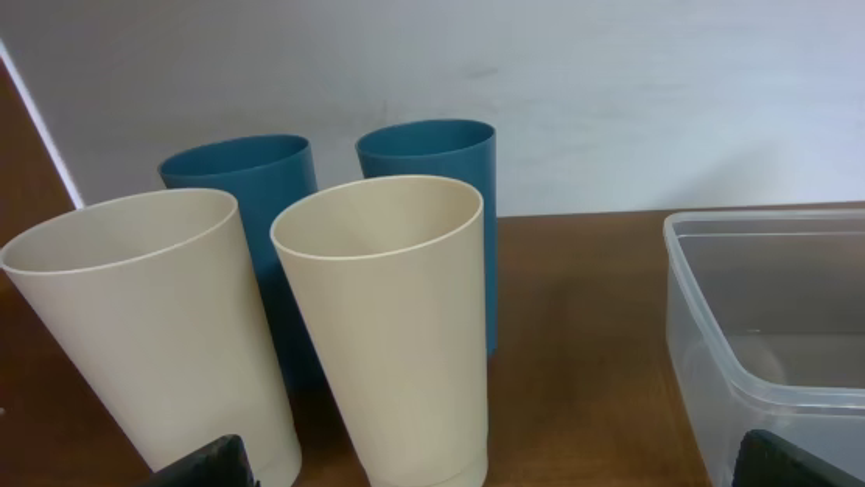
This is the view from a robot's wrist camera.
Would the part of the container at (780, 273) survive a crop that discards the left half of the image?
yes
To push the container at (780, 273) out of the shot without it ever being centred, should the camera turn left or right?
left
